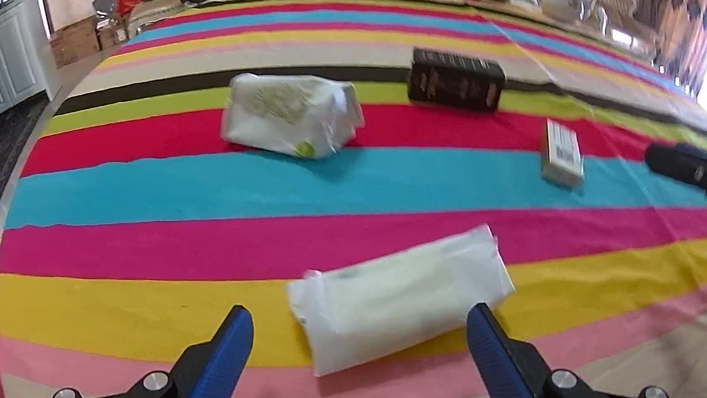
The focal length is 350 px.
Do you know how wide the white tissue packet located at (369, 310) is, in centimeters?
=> 3.9 cm
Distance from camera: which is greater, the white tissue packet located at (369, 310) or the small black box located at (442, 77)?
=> The small black box
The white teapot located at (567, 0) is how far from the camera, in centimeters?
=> 65.0 cm
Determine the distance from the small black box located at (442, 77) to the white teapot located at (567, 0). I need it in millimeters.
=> 744 mm
